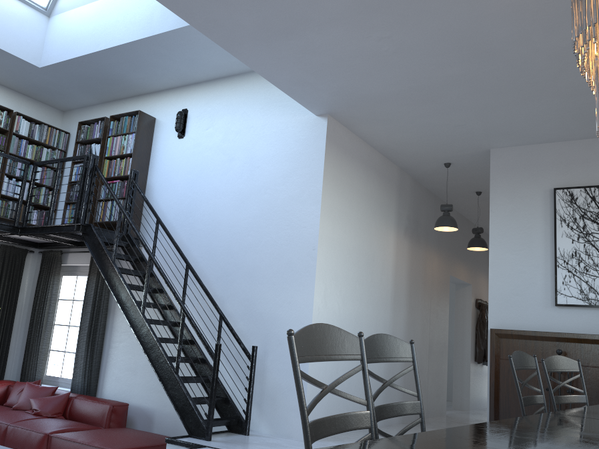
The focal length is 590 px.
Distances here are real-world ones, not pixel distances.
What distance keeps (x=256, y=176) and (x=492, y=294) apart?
2.94 m

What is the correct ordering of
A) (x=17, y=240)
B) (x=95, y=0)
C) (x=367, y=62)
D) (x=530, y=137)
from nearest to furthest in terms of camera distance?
1. (x=367, y=62)
2. (x=530, y=137)
3. (x=95, y=0)
4. (x=17, y=240)

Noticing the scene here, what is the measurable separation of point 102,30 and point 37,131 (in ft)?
7.05

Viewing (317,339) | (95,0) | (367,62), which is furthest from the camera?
(95,0)

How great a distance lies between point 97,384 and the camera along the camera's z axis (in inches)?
284

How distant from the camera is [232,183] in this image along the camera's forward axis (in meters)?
6.80

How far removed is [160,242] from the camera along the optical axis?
680cm

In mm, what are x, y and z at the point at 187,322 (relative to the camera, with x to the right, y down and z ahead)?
(-1265, 1113, 6710)

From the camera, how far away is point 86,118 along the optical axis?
8.53 m

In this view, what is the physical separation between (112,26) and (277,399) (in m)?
4.54

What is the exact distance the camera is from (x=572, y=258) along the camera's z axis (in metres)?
6.20

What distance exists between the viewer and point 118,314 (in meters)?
7.32

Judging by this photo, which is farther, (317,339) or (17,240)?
(17,240)

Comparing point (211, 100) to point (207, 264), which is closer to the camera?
point (207, 264)

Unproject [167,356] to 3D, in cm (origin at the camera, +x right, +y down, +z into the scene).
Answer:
(-126, 125, 565)

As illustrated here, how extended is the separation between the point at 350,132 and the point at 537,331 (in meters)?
2.94

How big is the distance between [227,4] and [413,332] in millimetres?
5325

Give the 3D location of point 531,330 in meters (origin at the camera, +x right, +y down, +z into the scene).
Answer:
(2.46, 1.12, 6.30)

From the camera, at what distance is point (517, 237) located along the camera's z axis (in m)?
6.58

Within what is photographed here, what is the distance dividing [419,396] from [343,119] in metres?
4.56

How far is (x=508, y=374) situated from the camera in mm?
6295

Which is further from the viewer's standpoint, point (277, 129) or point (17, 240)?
point (17, 240)

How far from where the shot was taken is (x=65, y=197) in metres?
7.91
